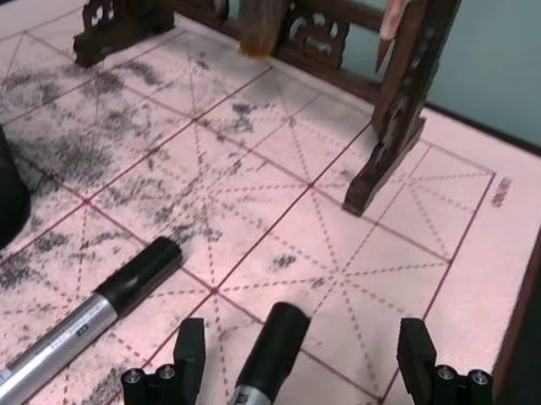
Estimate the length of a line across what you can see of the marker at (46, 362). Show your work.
True size ≈ 1.6 cm
Opposite edges: (33, 347), (56, 373)
Size in the image = √((56 - 33)² + (373 - 347)²) = 35 px
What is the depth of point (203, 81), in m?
0.39
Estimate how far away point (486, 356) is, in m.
0.25
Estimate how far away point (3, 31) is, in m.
0.42
